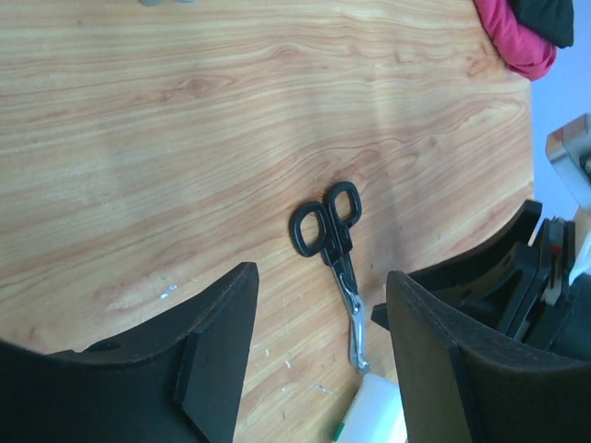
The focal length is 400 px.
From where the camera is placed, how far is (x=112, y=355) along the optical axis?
65 mm

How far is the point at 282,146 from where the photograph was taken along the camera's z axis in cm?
23.5

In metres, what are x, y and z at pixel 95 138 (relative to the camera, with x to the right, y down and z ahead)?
(-0.082, -0.034, 0.169)

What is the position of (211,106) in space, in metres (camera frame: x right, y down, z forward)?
(-0.042, -0.057, 0.202)

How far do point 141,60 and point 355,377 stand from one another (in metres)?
0.251

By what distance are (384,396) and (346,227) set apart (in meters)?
0.119

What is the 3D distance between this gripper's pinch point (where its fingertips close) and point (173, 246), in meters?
0.082

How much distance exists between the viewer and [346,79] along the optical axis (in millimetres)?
267

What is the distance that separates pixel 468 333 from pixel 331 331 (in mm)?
201

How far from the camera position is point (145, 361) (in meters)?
0.062

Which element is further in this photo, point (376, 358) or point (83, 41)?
point (376, 358)

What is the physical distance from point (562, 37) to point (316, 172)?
340 millimetres

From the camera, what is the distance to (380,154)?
0.297 m

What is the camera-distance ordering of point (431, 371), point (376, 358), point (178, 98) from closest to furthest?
1. point (431, 371)
2. point (178, 98)
3. point (376, 358)

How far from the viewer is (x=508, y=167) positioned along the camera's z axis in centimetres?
47.0

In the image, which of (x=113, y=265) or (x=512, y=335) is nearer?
(x=113, y=265)

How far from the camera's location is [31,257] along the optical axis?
15.8cm

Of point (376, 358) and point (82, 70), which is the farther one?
point (376, 358)

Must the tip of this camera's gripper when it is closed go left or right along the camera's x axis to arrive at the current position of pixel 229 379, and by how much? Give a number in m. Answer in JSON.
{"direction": "left", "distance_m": 0.027}

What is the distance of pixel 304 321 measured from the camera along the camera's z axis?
25.8 centimetres

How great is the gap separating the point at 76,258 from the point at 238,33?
13.4cm

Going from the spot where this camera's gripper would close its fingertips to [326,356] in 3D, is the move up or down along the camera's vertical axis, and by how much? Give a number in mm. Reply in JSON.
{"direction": "down", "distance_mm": 74}

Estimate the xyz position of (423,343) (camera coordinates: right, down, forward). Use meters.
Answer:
(0.030, 0.029, 0.092)

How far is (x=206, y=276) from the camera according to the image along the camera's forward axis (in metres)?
0.208

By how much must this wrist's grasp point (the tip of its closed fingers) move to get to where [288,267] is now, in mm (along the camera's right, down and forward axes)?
(-13, 8, 96)

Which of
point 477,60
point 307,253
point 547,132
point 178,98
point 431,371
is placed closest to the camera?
point 431,371

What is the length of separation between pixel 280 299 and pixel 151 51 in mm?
148
